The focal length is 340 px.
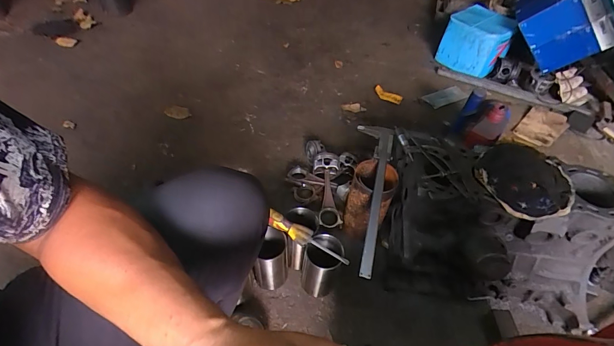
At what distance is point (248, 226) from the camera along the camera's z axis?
38.7cm

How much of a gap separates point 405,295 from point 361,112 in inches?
25.64

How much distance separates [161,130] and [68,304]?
2.668 ft

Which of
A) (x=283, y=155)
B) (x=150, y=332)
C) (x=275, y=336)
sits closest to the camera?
(x=275, y=336)

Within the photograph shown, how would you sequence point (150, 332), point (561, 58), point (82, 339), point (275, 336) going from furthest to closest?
point (561, 58)
point (82, 339)
point (150, 332)
point (275, 336)

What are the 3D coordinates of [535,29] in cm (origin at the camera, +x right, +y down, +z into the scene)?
(76.2, -48.0, 113.5)

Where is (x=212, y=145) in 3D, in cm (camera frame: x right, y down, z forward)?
(-29.7, -8.7, 106.7)

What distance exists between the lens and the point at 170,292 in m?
0.276

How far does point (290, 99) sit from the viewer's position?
1.297 meters

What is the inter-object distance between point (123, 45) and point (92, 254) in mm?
1466

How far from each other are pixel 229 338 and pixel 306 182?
696 millimetres

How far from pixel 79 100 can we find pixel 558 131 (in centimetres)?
162.9

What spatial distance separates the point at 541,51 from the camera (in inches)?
46.67

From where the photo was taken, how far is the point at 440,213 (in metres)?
0.643

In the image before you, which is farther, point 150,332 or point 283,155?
point 283,155

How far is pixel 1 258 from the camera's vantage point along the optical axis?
1.518 feet

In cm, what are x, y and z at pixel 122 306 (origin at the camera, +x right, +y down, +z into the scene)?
(-14.9, 10.9, 27.5)

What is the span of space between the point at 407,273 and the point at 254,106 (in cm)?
75.9

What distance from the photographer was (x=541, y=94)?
1.235m

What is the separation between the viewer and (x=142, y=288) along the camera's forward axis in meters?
0.277

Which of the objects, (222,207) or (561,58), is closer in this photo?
(222,207)

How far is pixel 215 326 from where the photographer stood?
0.252 metres

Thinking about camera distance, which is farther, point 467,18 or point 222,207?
point 467,18
